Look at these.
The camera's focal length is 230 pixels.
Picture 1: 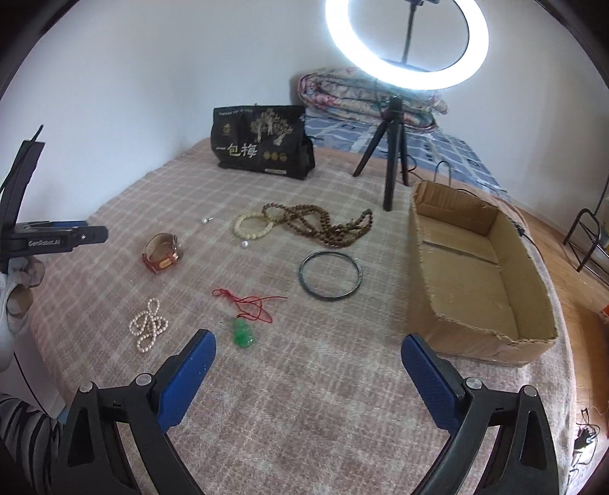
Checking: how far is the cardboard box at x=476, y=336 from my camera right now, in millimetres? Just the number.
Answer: 139
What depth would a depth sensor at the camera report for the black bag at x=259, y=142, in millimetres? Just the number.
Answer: 428
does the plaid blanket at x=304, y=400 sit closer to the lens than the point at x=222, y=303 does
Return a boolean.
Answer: true
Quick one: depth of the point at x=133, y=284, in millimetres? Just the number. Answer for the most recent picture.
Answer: 246
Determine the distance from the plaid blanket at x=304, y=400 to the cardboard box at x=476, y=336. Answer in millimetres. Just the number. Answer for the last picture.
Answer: 145
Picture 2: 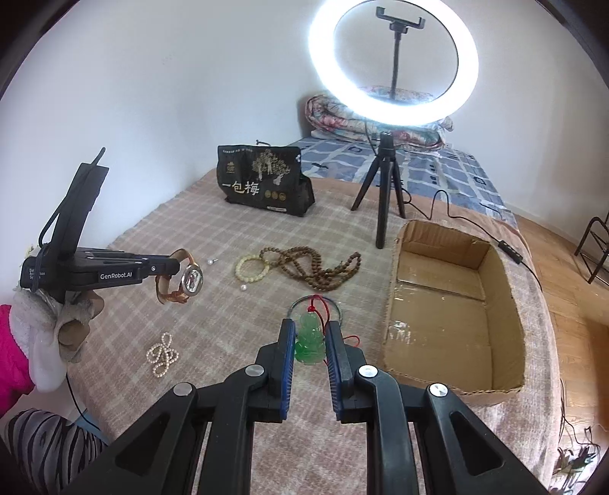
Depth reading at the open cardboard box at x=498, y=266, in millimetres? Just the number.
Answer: 267
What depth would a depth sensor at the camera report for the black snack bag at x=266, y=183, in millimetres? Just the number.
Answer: 478
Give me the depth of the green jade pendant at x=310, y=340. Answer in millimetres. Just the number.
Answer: 118
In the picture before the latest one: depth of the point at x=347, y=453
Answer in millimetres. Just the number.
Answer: 133
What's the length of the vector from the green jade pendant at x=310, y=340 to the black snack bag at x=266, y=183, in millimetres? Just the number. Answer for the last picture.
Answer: 429
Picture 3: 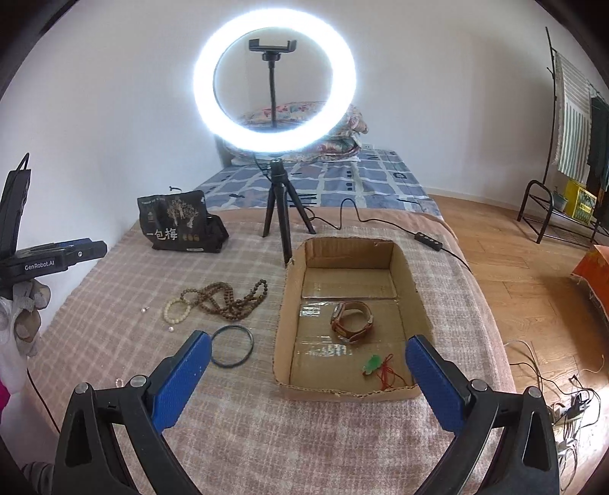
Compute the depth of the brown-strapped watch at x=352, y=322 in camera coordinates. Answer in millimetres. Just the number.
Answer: 329
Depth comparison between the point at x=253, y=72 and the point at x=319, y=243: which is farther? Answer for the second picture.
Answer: point at x=253, y=72
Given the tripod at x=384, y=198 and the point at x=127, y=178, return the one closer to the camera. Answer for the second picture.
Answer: tripod at x=384, y=198
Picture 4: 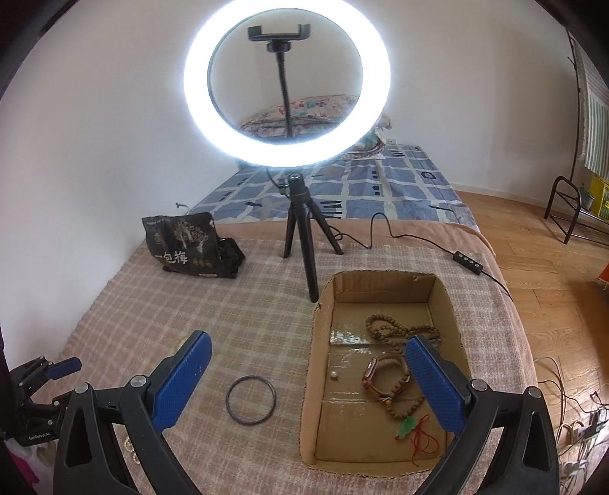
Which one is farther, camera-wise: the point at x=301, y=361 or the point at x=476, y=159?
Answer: point at x=476, y=159
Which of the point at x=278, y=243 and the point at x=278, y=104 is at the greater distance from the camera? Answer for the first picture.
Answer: point at x=278, y=104
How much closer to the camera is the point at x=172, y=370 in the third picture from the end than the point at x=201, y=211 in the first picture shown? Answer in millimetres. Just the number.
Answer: 117
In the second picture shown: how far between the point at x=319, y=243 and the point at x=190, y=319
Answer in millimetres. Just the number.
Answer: 249
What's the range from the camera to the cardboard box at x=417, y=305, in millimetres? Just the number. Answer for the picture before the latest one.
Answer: 283
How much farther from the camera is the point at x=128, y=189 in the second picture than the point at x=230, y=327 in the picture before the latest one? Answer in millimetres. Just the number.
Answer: 135
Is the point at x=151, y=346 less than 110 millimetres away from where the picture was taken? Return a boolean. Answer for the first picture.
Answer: false
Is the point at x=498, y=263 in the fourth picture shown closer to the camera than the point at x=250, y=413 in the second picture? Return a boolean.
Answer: false
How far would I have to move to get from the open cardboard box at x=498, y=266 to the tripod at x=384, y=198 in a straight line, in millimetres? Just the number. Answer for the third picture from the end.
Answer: 227
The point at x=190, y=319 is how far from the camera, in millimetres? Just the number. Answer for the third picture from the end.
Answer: 299
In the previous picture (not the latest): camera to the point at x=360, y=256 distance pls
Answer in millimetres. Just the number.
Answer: 410
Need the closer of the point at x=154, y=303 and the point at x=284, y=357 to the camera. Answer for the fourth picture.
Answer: point at x=284, y=357
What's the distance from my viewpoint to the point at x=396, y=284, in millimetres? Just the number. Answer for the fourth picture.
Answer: 334
